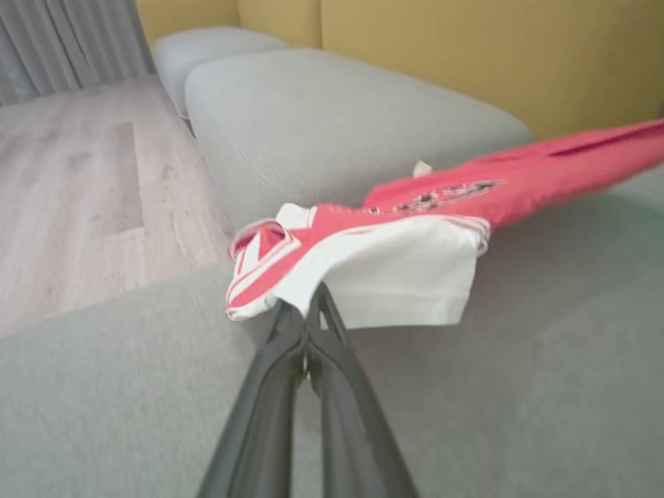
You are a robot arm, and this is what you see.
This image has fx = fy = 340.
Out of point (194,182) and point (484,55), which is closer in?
Point (484,55).
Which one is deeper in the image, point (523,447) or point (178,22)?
Point (178,22).
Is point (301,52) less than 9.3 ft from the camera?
Yes.
